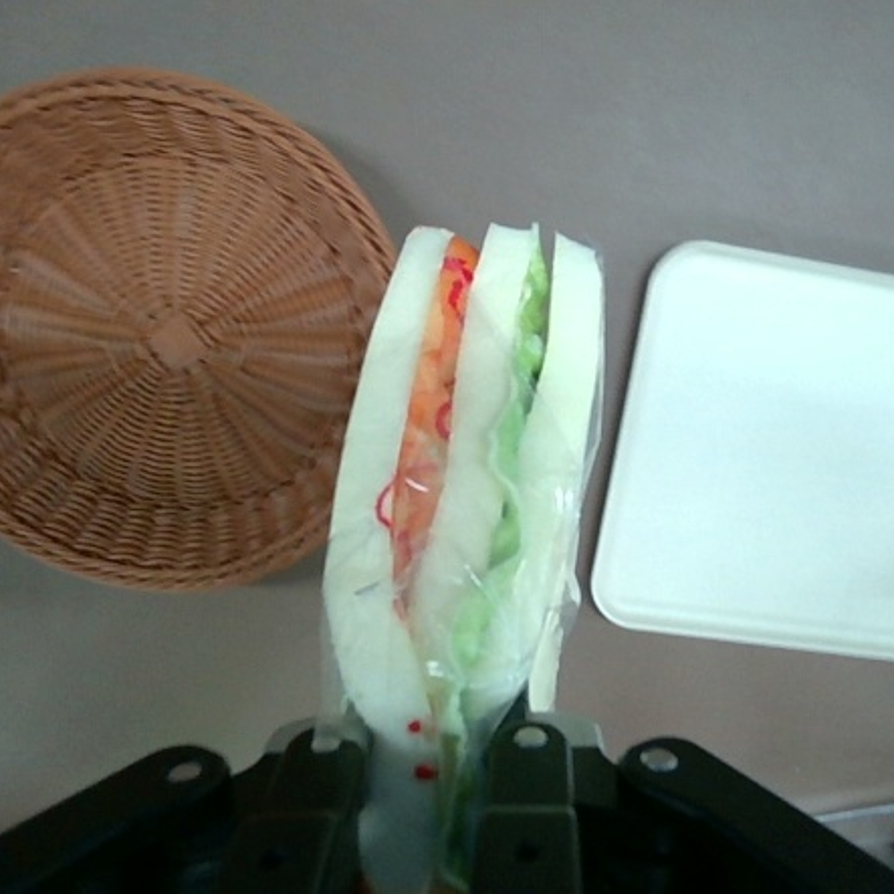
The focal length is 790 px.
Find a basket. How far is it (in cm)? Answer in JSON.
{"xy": [114, 329], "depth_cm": 47.2}
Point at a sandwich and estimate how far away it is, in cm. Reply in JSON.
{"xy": [465, 491], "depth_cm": 13.3}
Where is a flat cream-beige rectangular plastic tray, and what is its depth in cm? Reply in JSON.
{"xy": [858, 451], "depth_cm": 53.8}
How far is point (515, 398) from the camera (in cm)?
14.3
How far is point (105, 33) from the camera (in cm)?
44.8
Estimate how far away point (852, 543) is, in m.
0.55
